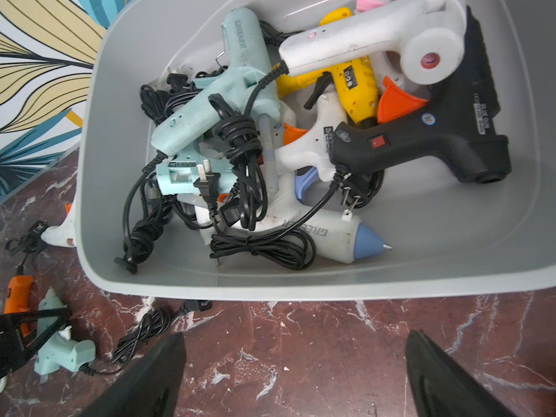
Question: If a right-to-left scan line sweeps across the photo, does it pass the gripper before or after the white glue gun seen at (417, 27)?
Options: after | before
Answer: after

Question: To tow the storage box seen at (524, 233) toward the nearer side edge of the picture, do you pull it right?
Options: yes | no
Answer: yes

